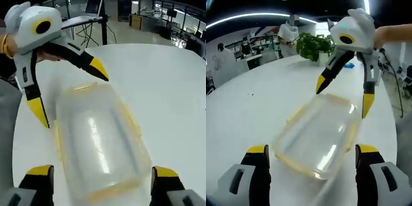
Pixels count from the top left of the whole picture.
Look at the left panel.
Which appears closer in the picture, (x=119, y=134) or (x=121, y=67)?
(x=119, y=134)

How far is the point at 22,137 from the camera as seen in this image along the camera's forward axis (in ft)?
0.69

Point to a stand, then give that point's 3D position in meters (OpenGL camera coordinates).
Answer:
(104, 30), at (0.014, 0.535, -0.679)

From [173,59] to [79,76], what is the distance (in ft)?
1.57

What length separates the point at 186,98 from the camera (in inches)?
10.86

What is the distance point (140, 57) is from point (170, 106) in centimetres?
27.4

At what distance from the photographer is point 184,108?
253mm

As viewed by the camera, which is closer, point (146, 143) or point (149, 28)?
point (146, 143)

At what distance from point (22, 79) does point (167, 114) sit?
31.1cm

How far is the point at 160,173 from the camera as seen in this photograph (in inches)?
2.89

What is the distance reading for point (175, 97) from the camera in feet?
0.92

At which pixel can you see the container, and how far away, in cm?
[100, 143], 18.3 cm

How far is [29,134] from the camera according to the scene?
21.5 centimetres

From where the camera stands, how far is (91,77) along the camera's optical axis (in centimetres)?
33.7

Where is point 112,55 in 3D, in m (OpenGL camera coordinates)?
(0.042, 0.204, -0.438)

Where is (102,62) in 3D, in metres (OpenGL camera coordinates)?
(-0.004, 0.159, -0.402)

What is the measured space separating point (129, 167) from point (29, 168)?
8.04 inches

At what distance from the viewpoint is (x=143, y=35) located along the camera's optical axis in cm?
318.5

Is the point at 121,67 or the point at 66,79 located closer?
the point at 66,79
